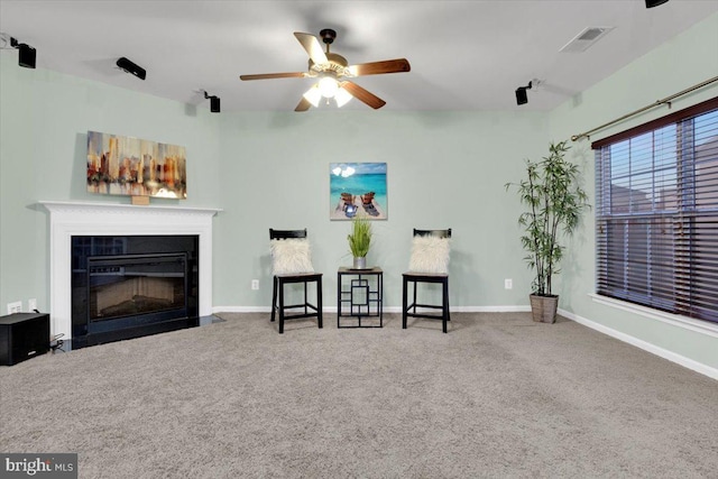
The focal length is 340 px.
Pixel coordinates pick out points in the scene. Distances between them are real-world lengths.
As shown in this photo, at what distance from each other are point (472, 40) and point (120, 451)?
331 centimetres

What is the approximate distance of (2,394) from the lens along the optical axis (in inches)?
78.5

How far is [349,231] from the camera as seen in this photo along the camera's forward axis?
405 cm

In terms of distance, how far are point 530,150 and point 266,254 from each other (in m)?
3.41

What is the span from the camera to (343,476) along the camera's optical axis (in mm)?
1319

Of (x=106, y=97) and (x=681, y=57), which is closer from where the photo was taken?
(x=681, y=57)

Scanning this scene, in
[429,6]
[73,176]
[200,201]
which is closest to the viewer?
[429,6]

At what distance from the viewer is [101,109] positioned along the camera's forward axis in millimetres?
3271

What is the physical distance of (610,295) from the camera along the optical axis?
3201 millimetres

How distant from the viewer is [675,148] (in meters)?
2.53

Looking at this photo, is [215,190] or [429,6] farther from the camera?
[215,190]

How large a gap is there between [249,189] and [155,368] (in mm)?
2262

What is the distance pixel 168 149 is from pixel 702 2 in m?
4.50

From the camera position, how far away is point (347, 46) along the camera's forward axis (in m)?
2.63

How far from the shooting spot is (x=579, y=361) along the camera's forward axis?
97.8 inches

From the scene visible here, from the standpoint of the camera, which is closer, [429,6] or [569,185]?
[429,6]

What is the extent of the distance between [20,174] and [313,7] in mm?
2811

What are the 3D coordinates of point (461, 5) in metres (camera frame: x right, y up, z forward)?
(0.66, 1.52, 2.18)

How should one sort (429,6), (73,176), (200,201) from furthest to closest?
(200,201) → (73,176) → (429,6)

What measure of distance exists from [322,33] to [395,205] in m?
2.09

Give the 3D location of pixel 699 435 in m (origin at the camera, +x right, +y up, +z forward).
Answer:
(1.60, -0.92, 1.58)

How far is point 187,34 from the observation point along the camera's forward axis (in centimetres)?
250

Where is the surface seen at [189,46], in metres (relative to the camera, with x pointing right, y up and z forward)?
(-1.34, 1.53, 2.66)
